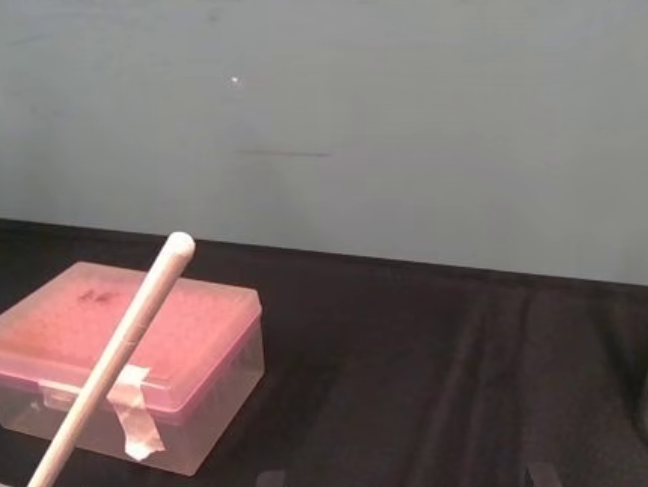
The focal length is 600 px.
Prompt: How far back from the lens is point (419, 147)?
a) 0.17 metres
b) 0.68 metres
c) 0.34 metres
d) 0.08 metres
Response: b)

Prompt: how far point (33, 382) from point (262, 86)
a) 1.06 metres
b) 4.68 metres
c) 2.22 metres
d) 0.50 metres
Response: d)

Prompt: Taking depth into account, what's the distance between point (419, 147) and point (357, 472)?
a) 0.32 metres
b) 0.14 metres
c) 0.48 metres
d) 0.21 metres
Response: c)

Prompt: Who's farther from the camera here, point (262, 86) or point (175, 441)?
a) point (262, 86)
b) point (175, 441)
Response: a)

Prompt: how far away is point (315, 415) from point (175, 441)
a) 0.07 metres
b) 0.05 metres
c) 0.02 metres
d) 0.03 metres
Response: a)

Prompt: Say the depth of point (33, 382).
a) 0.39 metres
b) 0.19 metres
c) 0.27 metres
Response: c)

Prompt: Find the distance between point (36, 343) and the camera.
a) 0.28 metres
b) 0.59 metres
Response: a)

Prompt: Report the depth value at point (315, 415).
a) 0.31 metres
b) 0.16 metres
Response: a)

